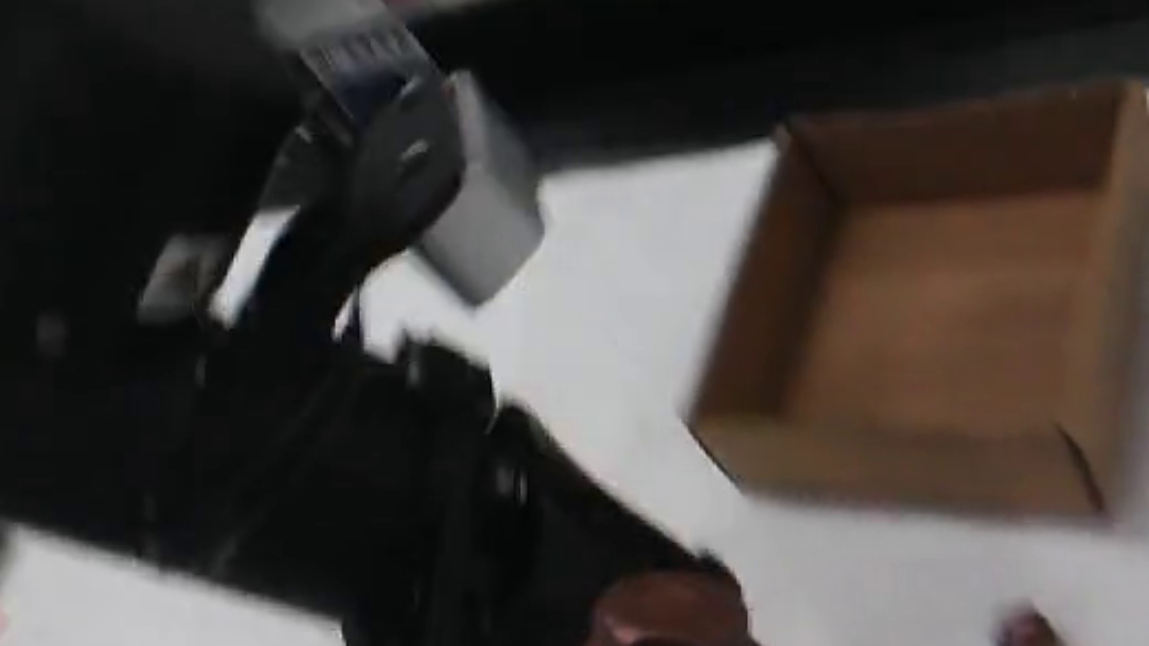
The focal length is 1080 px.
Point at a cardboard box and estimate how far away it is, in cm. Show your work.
Pixel: (925, 338)
Edge pixels: (744, 254), (1132, 315)
Span in the image = sqrt((1132 - 744)**2 + (315 - 254)**2) = 393 px
Real span ~ 15.6 cm
Depth = focal length * real span / span in the image = 1080 * 15.6 / 393 = 42.9 cm
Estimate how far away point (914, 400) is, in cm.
41.3
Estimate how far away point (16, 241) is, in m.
0.190
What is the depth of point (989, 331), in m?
0.415
